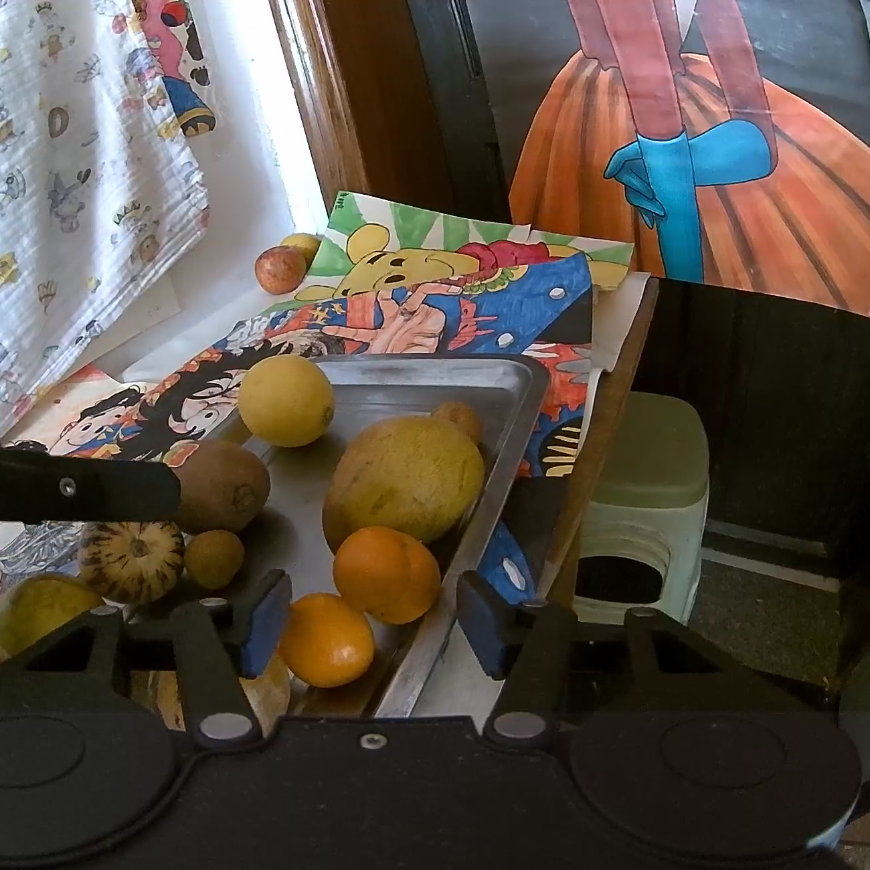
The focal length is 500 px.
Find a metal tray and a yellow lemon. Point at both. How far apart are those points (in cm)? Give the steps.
Metal tray: pixel (422, 379), depth ≈ 32.6 cm
Yellow lemon: pixel (286, 400), depth ≈ 27.9 cm
Gap in the image plane ≈ 8.4 cm
Depth gap = 32.6 − 27.9 = 4.7 cm
Distance = √(gap in the image plane² + depth gap²) = √(8.4² + 4.7²) = 9.6 cm
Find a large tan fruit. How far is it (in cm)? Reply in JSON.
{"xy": [402, 479], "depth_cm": 18.4}
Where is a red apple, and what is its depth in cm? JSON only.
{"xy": [280, 270], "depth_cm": 56.8}
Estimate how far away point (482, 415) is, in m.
0.278
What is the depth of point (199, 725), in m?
0.055
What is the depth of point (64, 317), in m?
0.428
